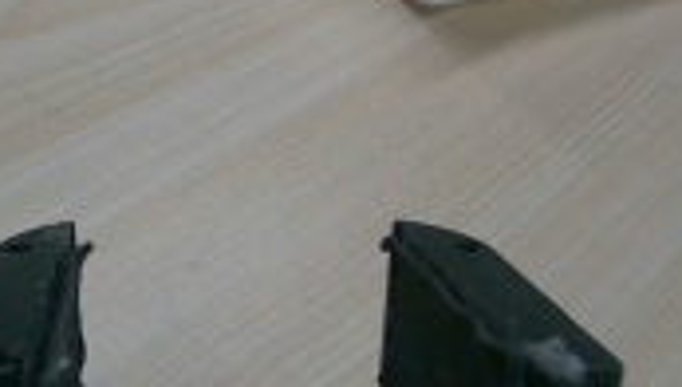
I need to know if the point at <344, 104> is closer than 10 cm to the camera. No
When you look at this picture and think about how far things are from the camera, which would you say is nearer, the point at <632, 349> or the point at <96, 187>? The point at <96, 187>
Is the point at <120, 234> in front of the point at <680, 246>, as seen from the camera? Yes
